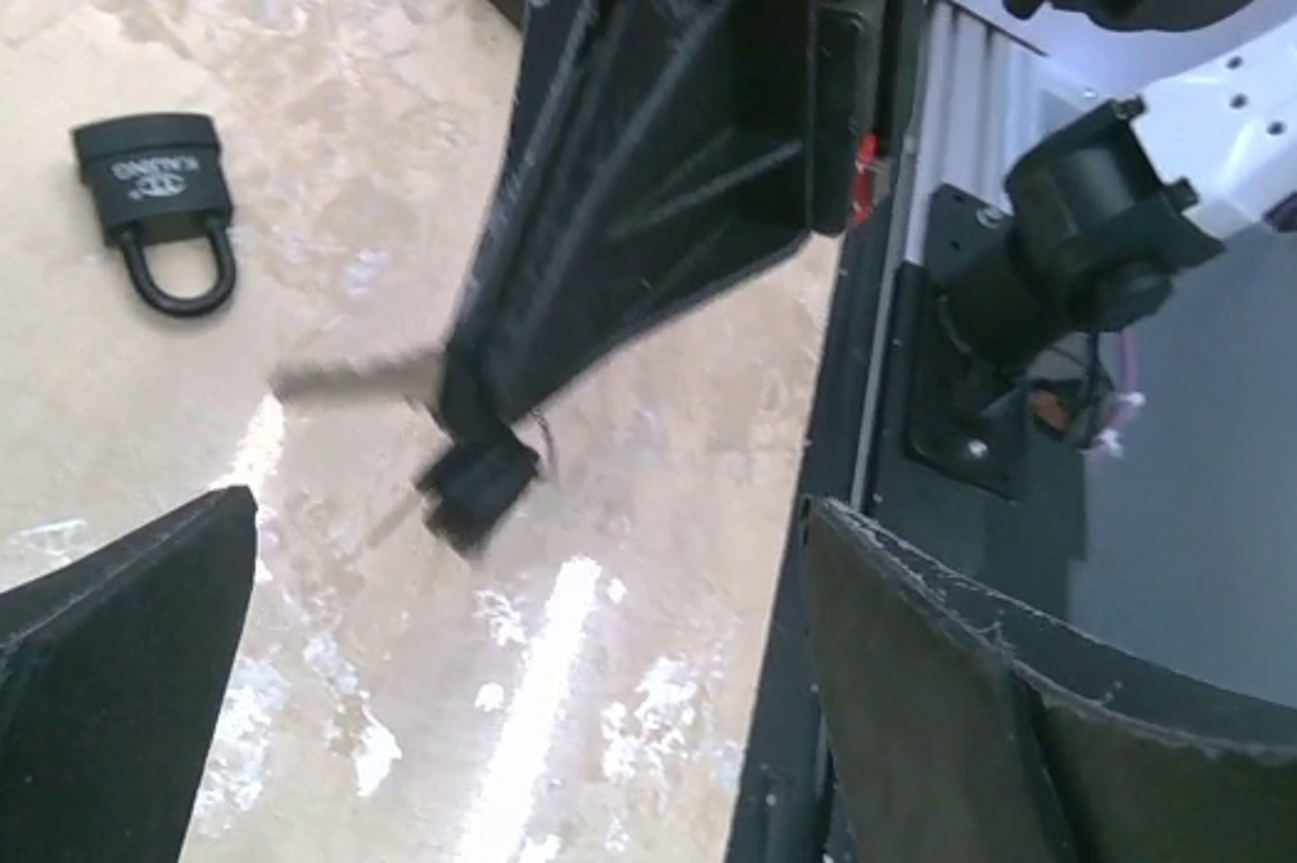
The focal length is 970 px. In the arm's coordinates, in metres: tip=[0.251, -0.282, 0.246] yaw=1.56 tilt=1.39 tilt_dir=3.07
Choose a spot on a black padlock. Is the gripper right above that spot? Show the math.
Black padlock: pixel (150, 167)
Spot straight below the gripper: (350, 756)
Error right in the image ≈ -0.108 m
Error up in the image ≈ 0.214 m
Image right, in the arm's axes = (cos(yaw), sin(yaw)) = (cos(1.56), sin(1.56)) = (0.011, 1.000)
Image up, in the arm's axes = (-sin(yaw), cos(yaw)) = (-1.000, 0.011)
Move = error right × image right + error up × image up = -0.108 × (0.011, 1.000) + 0.214 × (-1.000, 0.011) = (-0.215, -0.106) m
Target = tip + move = (0.251, -0.282) + (-0.215, -0.106) = (0.036, -0.388) m
Length of the move = √((-0.215)² + (-0.106)²) = 0.240 m
Lined up (within 0.02 m)? 0.240 ≥ 0.02, so no
